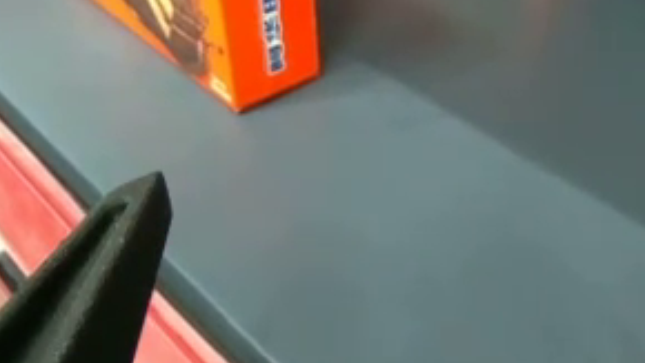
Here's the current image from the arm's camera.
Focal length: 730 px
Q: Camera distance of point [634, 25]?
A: 32 cm
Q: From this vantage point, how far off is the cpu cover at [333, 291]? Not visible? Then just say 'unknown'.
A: unknown
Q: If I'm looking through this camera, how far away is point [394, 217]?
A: 25 cm
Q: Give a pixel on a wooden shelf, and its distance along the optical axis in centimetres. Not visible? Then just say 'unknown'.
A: unknown
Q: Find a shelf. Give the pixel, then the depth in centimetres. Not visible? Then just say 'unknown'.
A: [539, 268], 23 cm
